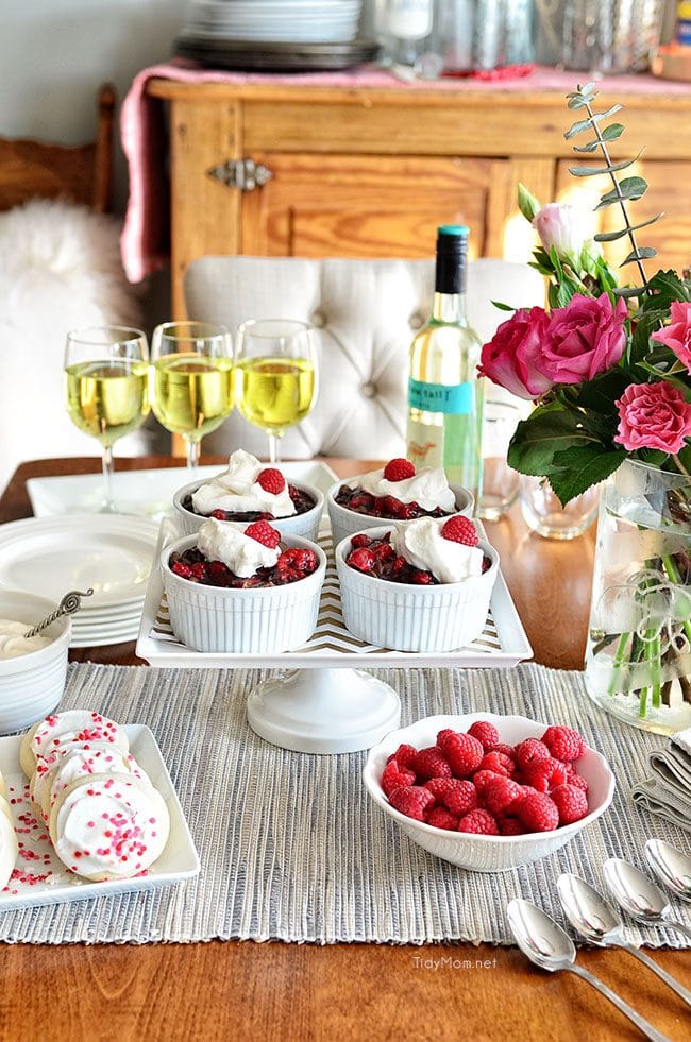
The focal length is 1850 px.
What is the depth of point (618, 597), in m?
1.364
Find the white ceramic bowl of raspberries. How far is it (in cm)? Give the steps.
Pixel: (488, 787)
Opposite edges: (363, 776), (611, 796)
Span in the image = sqrt((611 - 363)**2 + (796 - 776)**2) = 249 px
Real span ~ 16.1 cm
Distance = focal length * real span / span in the image = 1850 * 16.1 / 249 = 119.6 cm
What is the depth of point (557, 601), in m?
1.561
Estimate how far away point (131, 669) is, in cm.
144.2
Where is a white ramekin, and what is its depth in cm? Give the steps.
Pixel: (243, 608)
Opposite edges: (169, 608), (318, 610)
Span in the image = sqrt((318 - 169)**2 + (610 - 608)**2) = 149 px
Real span ~ 10.2 cm
Distance = focal length * real span / span in the image = 1850 * 10.2 / 149 = 126.6 cm
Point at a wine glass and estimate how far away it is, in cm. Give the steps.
Pixel: (106, 388)
Opposite edges: (104, 326), (108, 511)
Span in the image = sqrt((108 - 104)**2 + (511 - 326)**2) = 185 px
Real span ~ 16.6 cm
Distance = focal length * real span / span in the image = 1850 * 16.6 / 185 = 166.0 cm
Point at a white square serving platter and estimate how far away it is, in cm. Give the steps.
Pixel: (331, 631)
Opposite edges: (142, 625), (528, 644)
Span in the image = sqrt((528 - 142)**2 + (644 - 625)**2) = 386 px
Real span ~ 26.7 cm
Distance = focal length * real span / span in the image = 1850 * 26.7 / 386 = 128.0 cm
